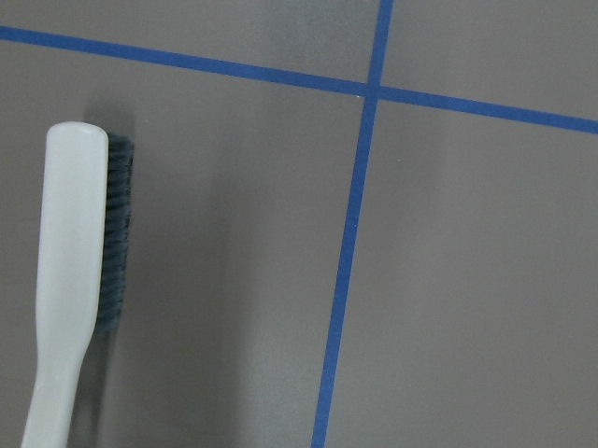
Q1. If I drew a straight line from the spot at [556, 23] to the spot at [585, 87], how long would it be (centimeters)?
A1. I'd say 5.3 cm.

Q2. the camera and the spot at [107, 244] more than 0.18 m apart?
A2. yep

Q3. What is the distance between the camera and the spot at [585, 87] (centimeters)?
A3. About 32.8 cm.

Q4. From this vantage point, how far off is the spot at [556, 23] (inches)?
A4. It's roughly 12.9 in from the lens.

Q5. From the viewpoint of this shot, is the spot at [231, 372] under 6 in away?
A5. nope

